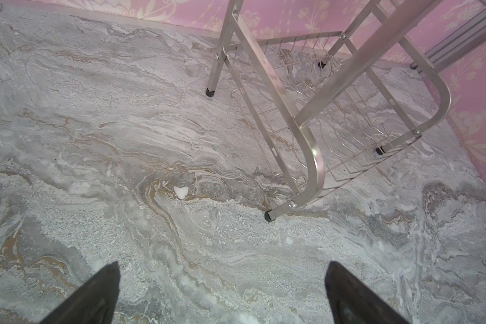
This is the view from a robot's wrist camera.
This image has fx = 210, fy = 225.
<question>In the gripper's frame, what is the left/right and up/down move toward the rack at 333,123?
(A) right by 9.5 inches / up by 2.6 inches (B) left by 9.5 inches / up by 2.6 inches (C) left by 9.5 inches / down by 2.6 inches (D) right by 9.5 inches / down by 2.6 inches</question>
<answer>(D)</answer>
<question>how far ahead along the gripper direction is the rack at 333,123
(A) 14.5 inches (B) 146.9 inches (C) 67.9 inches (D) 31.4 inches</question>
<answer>(A)</answer>
